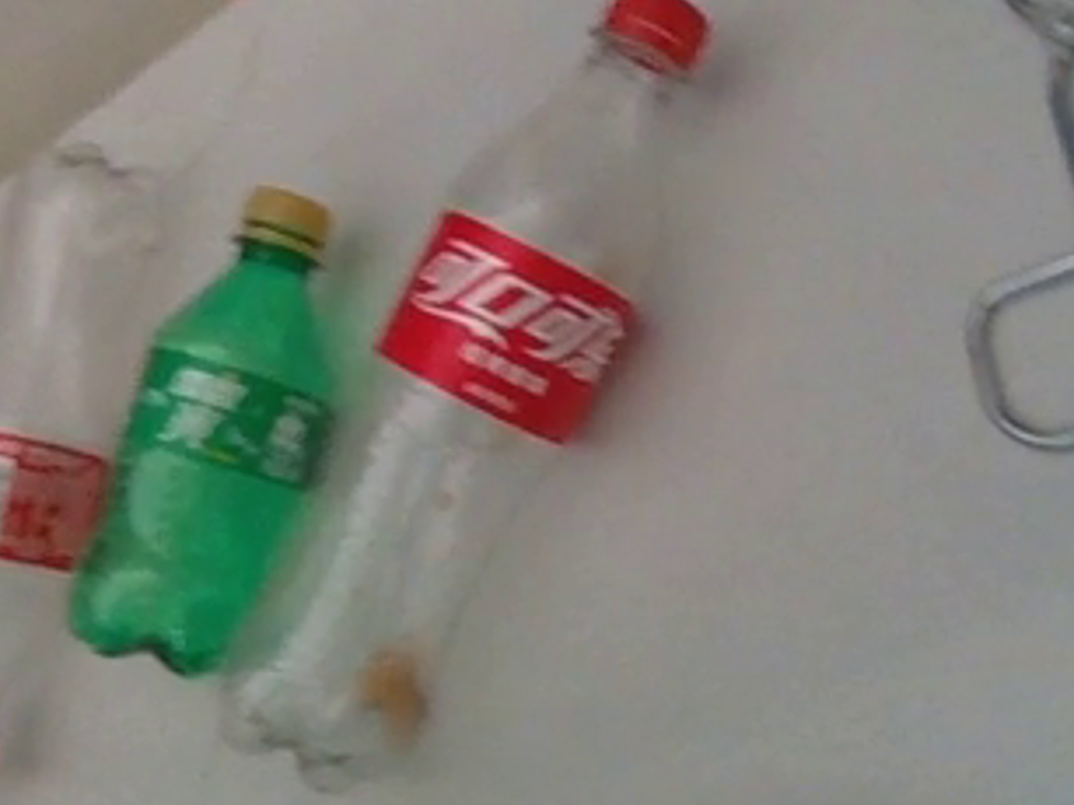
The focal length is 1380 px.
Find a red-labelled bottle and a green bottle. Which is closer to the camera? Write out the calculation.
Red-labelled bottle: pixel (516, 316), depth ≈ 36.6 cm
Green bottle: pixel (225, 435), depth ≈ 43.3 cm
Comparison: 36.6 < 43.3
Answer: red-labelled bottle
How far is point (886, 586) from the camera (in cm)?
34.3
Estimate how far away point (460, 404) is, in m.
0.369
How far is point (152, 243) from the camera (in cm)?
55.1
